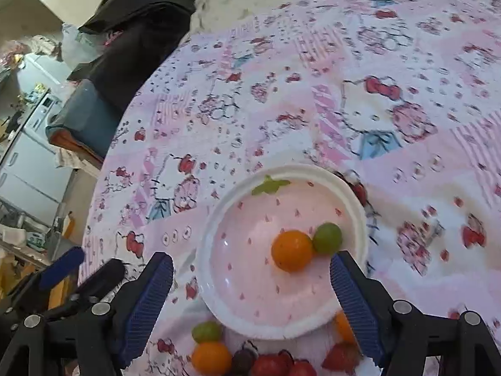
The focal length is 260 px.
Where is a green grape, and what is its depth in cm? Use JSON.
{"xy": [327, 238], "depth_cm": 24.5}
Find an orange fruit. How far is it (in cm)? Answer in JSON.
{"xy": [292, 249], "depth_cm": 24.7}
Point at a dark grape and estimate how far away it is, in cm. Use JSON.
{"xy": [241, 362], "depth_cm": 22.4}
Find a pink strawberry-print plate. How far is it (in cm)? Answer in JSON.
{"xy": [232, 313], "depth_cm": 25.7}
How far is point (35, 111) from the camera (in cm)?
198.1
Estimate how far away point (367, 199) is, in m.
0.247
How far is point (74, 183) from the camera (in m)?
2.226
